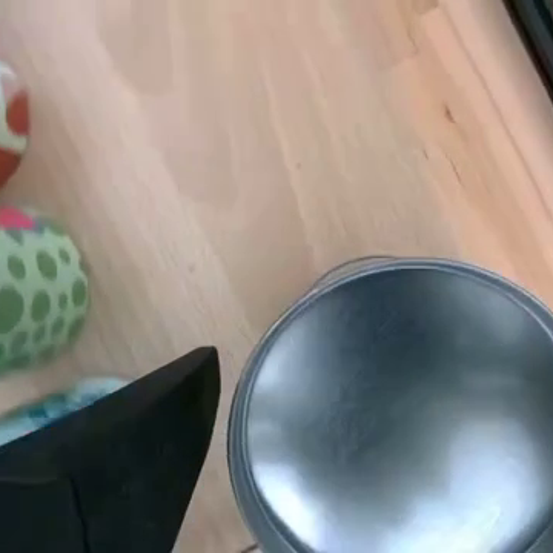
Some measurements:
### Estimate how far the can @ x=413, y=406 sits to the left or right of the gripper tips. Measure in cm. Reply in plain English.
To line the gripper up with the can @ x=413, y=406, it needs to move 0.1 cm to the right.

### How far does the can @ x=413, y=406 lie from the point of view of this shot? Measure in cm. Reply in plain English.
Measured from the camera, the can @ x=413, y=406 is 8.8 cm away.

